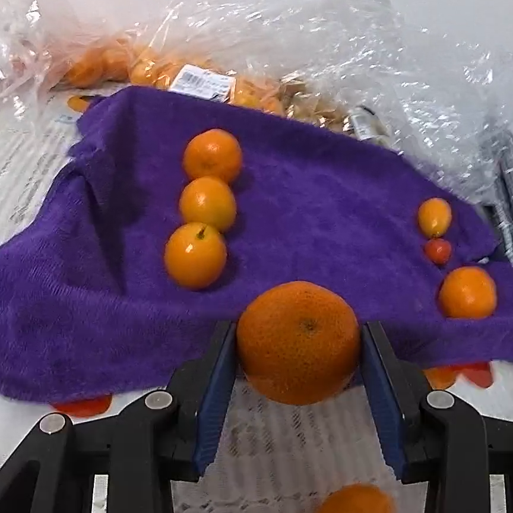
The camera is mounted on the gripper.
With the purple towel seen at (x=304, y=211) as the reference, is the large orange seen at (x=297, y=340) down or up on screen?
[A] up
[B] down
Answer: B
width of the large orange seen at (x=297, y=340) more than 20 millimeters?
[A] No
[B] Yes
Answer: B
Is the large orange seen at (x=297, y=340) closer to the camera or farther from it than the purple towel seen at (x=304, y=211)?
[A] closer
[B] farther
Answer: A
